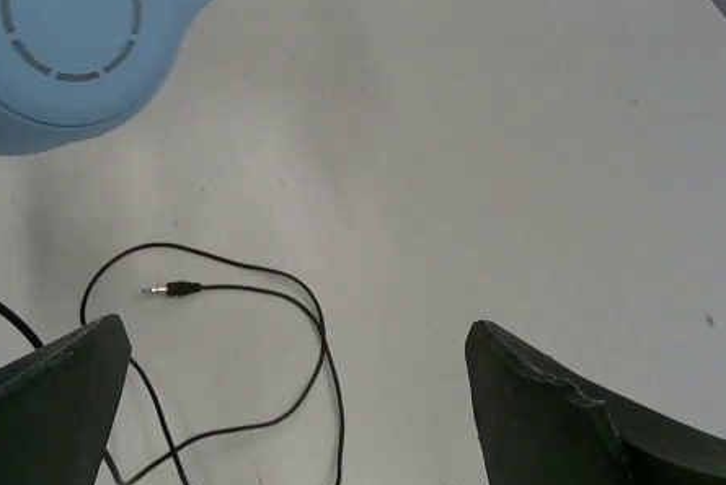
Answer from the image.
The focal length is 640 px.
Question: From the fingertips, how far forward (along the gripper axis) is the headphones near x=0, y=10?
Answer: 5.4 centimetres

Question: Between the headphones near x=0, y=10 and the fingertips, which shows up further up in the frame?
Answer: the headphones near x=0, y=10

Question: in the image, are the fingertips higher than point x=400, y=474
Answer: yes

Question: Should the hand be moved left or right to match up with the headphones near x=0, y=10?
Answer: left

